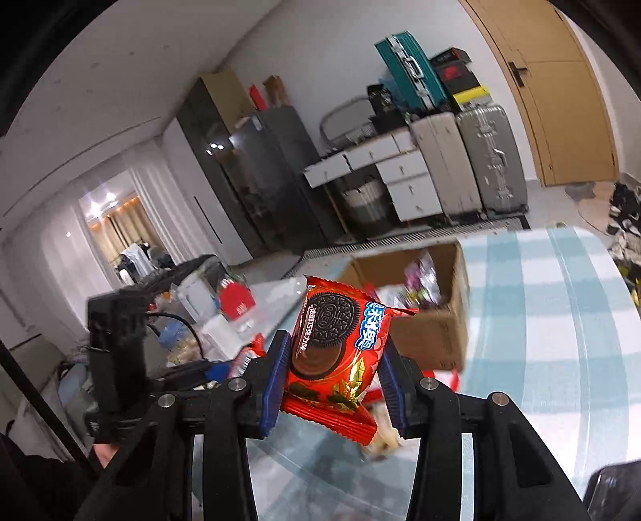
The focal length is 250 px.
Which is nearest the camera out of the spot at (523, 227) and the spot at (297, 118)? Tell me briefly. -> That's the spot at (523, 227).
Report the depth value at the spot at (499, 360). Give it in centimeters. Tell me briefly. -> Somewhere near 26.1cm.
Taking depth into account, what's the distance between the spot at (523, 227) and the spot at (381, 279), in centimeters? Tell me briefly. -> approx 138.1cm
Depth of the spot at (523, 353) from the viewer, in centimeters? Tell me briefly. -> 24.5cm from the camera.
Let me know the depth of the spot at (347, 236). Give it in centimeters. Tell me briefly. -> The camera is 271.3cm from the spot at (347, 236).
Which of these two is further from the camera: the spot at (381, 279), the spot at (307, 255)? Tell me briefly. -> I think the spot at (307, 255).
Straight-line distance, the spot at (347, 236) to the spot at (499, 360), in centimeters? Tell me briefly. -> Around 251.8cm.
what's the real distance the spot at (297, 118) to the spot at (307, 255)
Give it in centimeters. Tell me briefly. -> ~170.9cm
